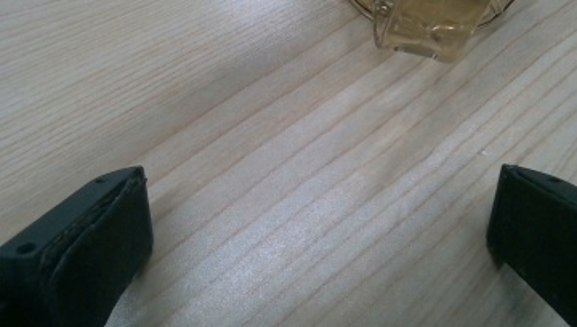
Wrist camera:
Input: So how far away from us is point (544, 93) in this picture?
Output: roughly 135 mm
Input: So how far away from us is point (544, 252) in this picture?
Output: roughly 77 mm
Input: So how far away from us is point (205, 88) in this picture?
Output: roughly 127 mm
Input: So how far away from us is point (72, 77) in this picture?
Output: roughly 125 mm
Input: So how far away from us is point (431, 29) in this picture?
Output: roughly 130 mm
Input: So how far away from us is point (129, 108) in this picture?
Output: roughly 121 mm
